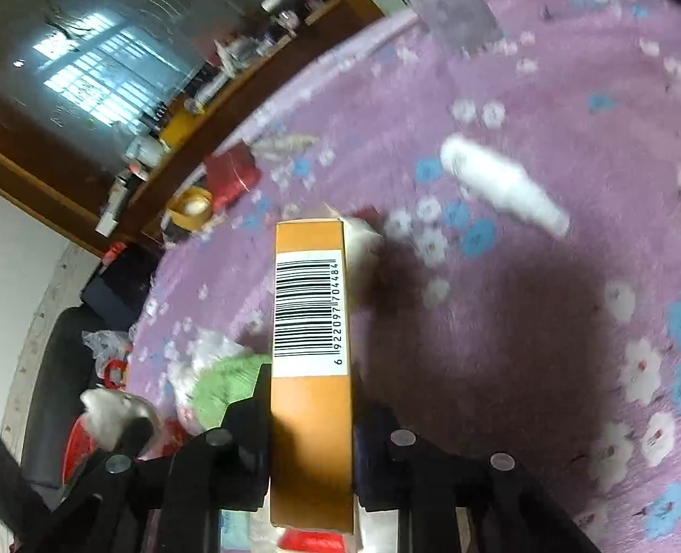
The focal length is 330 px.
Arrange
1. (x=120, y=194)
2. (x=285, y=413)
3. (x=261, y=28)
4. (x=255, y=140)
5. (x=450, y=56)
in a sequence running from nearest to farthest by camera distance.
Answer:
(x=285, y=413) < (x=450, y=56) < (x=255, y=140) < (x=261, y=28) < (x=120, y=194)

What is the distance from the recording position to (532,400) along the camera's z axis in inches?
4.76

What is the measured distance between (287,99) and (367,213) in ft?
1.309

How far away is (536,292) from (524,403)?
0.054 meters

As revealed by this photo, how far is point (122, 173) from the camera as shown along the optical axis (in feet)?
3.379

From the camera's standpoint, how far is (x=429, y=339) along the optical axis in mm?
172

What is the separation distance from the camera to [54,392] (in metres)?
0.911

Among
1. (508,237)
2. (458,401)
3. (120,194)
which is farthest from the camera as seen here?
(120,194)

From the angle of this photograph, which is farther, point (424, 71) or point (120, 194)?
point (120, 194)

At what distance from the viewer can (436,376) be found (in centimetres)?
15.8

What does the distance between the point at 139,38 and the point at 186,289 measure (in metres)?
1.475

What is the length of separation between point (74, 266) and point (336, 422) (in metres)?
1.856

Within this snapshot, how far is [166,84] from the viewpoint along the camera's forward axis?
45.14 inches

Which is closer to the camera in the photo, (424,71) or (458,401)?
(458,401)

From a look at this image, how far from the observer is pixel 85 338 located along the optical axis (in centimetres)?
99.5

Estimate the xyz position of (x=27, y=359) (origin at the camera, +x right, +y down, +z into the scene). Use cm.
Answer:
(-142.3, 37.3, 96.6)

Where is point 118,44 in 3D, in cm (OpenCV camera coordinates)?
(-98.6, -111.3, 99.2)

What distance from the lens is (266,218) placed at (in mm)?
356

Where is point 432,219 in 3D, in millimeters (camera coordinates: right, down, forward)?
(62, -38, 215)

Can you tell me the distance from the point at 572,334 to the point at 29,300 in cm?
185.0

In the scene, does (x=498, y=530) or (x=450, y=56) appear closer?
(x=498, y=530)

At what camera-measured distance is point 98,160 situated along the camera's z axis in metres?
1.075

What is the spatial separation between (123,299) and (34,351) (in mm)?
629
